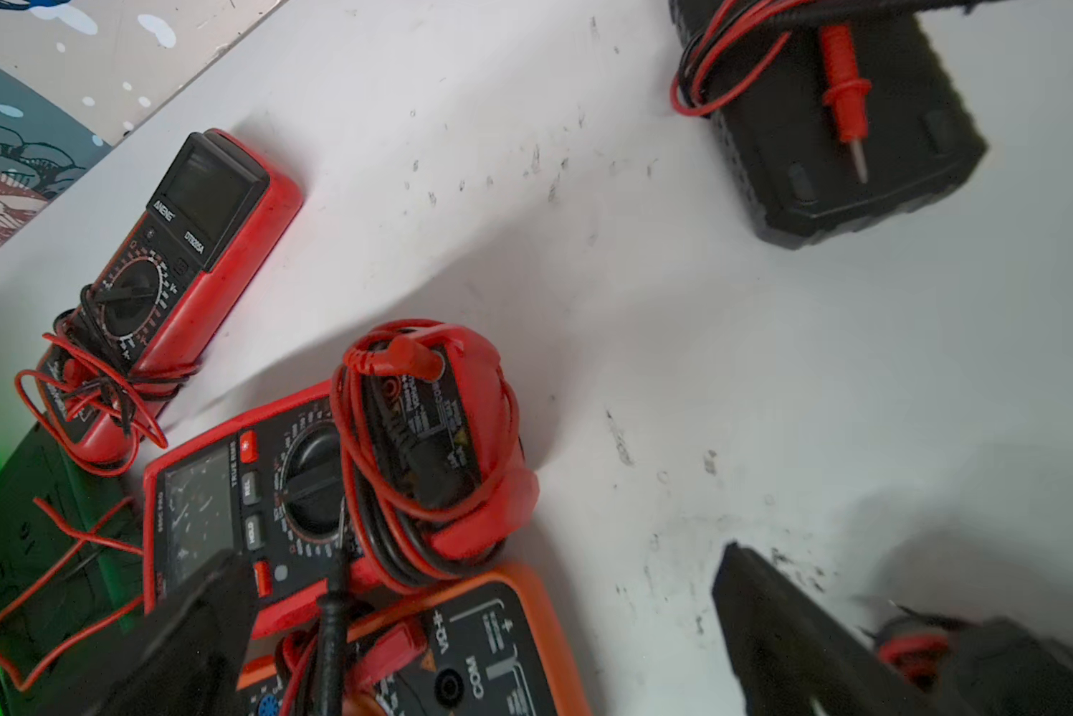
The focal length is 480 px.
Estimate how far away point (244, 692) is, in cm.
18.2
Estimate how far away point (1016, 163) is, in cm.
16.9
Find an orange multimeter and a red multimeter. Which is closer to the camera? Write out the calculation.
Orange multimeter: at (461, 658), depth ≈ 16.4 cm
Red multimeter: at (160, 299), depth ≈ 27.5 cm
Depths: 16.4 < 27.5
Closer: orange multimeter
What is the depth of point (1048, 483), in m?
0.145
